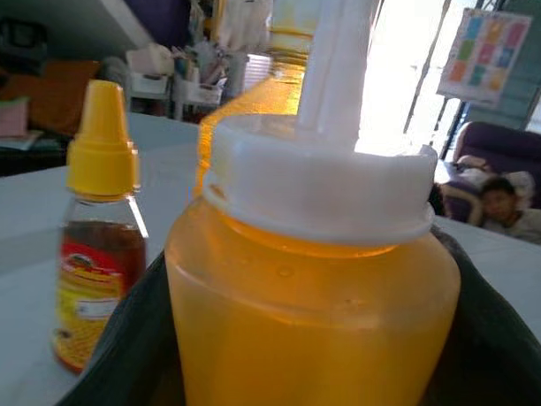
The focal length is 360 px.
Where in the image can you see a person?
(502,210)

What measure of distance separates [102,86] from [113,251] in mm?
79

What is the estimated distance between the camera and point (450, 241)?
7.5 centimetres

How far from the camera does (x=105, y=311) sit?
18.4 centimetres

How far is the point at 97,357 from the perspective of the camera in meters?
0.056

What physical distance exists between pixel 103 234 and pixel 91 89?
69 mm

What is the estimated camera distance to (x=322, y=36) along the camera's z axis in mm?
62

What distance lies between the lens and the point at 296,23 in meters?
0.111

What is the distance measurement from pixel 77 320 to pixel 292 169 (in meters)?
0.177

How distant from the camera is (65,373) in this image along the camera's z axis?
7.99 inches

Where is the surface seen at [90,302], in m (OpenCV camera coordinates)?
(-0.091, 0.050, 0.183)

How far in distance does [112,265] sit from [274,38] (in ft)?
0.434

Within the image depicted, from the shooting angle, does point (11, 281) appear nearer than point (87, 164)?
No

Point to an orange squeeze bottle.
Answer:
(312, 289)

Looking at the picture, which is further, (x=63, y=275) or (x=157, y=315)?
(x=63, y=275)

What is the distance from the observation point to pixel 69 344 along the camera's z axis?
193mm

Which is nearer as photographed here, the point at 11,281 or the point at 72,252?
the point at 72,252

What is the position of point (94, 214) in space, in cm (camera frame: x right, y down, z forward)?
(-8.6, 0.6, 17.6)

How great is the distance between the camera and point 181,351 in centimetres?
6.1
